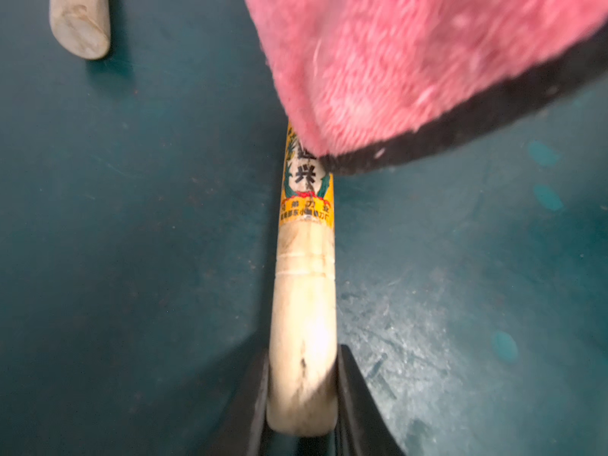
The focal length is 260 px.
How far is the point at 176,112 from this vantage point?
0.417ft

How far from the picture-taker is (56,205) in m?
0.10

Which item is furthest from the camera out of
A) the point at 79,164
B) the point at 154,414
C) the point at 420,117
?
the point at 79,164

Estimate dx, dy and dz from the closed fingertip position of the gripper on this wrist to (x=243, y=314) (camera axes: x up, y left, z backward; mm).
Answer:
(17, 23, -5)

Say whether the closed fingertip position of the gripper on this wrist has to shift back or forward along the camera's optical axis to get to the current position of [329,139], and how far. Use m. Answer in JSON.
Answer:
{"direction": "back", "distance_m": 0.022}

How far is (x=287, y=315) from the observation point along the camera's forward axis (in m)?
0.08

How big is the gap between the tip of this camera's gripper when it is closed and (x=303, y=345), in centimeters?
2.7

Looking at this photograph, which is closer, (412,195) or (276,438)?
(276,438)

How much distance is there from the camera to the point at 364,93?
65 mm

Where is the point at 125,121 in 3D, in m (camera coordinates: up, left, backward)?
(0.048, 0.086, -0.122)

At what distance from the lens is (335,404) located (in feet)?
0.24

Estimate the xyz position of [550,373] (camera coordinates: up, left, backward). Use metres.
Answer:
(-0.058, -0.104, -0.110)

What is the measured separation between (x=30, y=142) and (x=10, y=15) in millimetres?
82

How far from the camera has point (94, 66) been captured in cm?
13.0

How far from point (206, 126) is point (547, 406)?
0.19m

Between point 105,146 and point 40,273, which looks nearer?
point 40,273

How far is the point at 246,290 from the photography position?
0.341 ft

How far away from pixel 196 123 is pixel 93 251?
0.231ft

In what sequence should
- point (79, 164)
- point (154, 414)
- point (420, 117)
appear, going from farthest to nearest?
point (79, 164), point (154, 414), point (420, 117)

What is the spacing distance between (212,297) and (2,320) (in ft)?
0.24

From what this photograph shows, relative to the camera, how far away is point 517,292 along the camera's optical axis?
12.0 centimetres

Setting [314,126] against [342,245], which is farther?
[342,245]

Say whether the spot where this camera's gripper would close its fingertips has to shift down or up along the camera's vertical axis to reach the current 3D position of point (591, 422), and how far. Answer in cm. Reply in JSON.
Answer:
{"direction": "down", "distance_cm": 2.5}

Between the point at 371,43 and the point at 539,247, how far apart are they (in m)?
0.13

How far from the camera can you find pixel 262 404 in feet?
0.21

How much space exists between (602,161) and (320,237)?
0.630 feet

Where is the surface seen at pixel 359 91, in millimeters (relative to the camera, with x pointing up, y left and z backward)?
(33, -14, -66)
